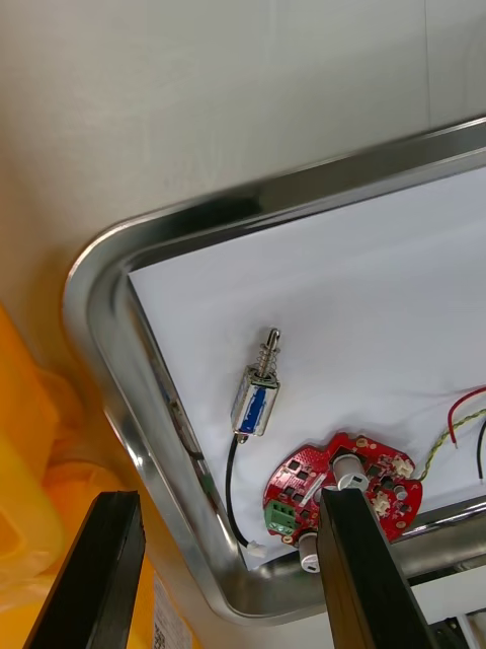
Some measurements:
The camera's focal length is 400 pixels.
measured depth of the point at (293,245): 17.3 centimeters
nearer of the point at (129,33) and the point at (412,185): the point at (129,33)
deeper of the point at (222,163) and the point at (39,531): the point at (222,163)
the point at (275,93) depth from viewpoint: 15.0 centimeters
